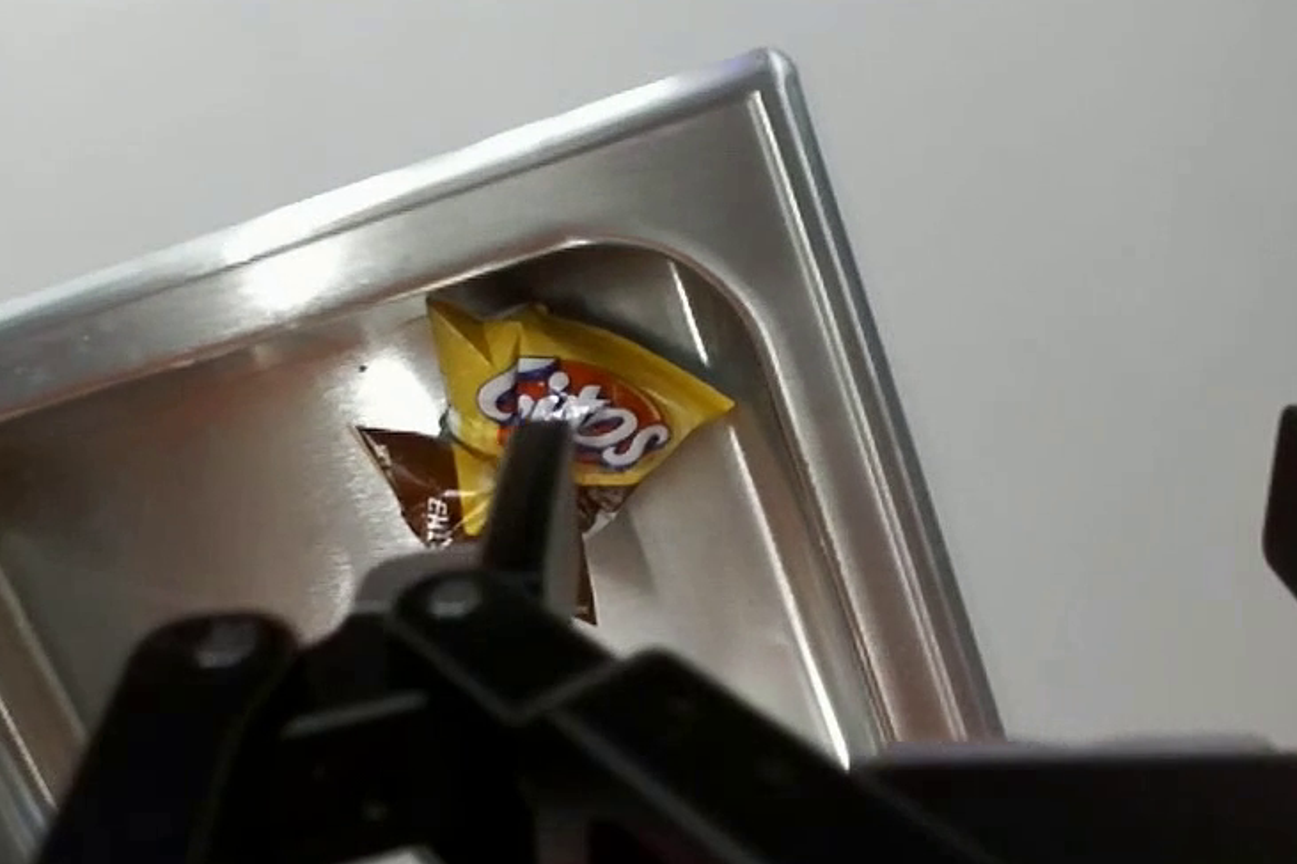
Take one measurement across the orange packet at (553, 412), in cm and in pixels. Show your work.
Physical size ≈ 10.5 cm
Endpoints: (442, 421), (731, 400)
Size in the image = √((731 − 442)² + (421 − 400)²) = 290 px
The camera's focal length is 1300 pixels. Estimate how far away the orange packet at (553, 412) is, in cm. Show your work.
Distance = focal length × physical size / size in the image = 1300 × 10.5 / 290 = 47.1 cm
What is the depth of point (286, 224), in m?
0.383
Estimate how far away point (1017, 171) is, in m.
0.349
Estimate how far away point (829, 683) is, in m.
0.489
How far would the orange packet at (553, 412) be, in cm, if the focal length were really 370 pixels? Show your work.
Distance = focal length × physical size / size in the image = 370 × 10.5 / 290 = 13.4 cm
